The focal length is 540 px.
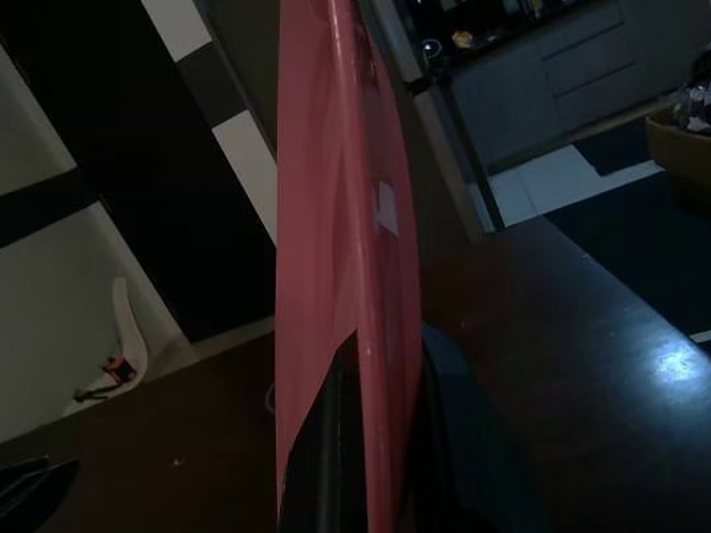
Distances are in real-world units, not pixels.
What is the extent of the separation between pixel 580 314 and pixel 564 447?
0.549ft

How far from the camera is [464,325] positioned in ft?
1.919

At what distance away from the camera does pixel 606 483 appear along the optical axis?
33.5cm

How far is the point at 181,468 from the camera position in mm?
595

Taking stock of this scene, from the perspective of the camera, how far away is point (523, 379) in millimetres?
460

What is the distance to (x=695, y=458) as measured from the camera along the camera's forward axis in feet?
1.063

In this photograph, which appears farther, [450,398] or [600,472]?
[600,472]

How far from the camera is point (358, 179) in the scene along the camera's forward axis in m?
0.069

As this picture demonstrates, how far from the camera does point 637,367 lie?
0.411 m

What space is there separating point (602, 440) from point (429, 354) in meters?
0.333

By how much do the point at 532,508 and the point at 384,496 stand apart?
18 mm

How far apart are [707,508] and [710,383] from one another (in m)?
0.100

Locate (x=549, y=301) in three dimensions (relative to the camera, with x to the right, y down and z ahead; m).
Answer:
(0.193, 0.035, 0.550)

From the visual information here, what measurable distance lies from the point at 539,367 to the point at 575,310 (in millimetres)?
85

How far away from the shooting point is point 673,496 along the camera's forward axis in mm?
309

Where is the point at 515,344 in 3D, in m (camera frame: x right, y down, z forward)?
(0.148, 0.072, 0.512)

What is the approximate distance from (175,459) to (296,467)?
0.618 meters

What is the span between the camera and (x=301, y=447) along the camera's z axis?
0.242ft

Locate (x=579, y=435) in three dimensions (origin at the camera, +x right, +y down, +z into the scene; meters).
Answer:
(0.153, 0.116, 0.378)
